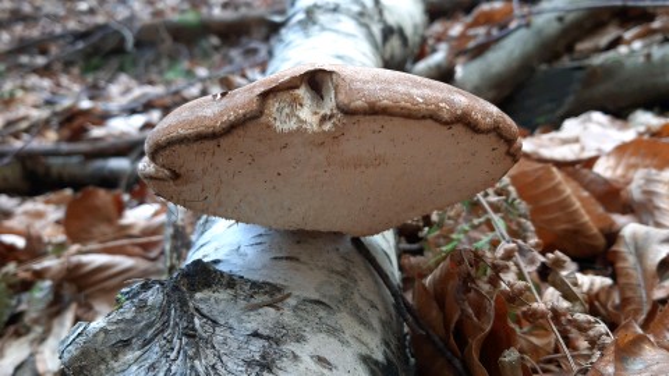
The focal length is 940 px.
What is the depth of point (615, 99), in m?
0.690
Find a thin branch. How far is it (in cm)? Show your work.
Pixel: (526, 276)
Endpoints: (480, 194), (574, 371)
Span in the image = sqrt((574 - 480)**2 + (371 - 194)**2) = 200 px
Real span ~ 8.6 cm
Depth = focal length * real span / span in the image = 940 * 8.6 / 200 = 40.4 cm
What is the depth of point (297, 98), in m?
0.303
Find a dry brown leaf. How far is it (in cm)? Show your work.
Pixel: (96, 275)
Endpoints: (27, 272), (160, 275)
Span in the image = sqrt((160 - 27)**2 + (275 - 272)**2) = 133 px
Real span ~ 7.6 cm
Depth = focal length * real span / span in the image = 940 * 7.6 / 133 = 53.7 cm
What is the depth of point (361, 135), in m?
0.307
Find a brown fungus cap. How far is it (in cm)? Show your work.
Pixel: (329, 149)
Endpoints: (140, 166), (519, 141)
Span in the image = sqrt((519 - 140)**2 + (166 - 141)**2) = 380 px
Real span ~ 12.7 cm
Depth = focal length * real span / span in the image = 940 * 12.7 / 380 = 31.4 cm
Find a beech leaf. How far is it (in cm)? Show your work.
Pixel: (560, 209)
Endpoints: (517, 163), (600, 252)
Span in the image = sqrt((600 - 517)**2 + (252 - 163)**2) = 122 px
Real span ~ 6.0 cm
Depth = focal length * real span / span in the image = 940 * 6.0 / 122 = 46.2 cm
